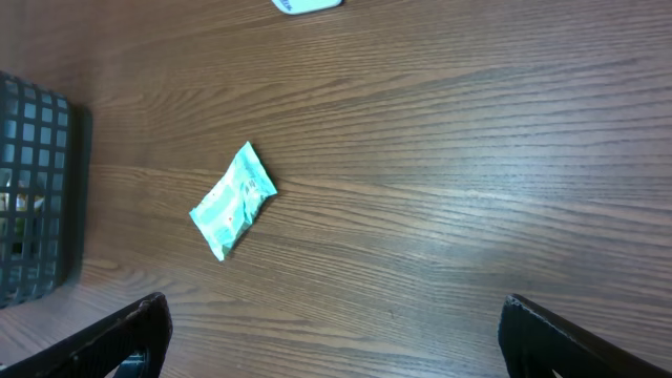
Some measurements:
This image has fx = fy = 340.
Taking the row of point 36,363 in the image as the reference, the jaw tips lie above it.
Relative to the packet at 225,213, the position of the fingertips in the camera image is lower.
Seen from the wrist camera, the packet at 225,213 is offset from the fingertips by 14 cm left.
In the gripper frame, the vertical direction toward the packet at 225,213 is down.
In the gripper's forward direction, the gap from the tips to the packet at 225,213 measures 30 cm.
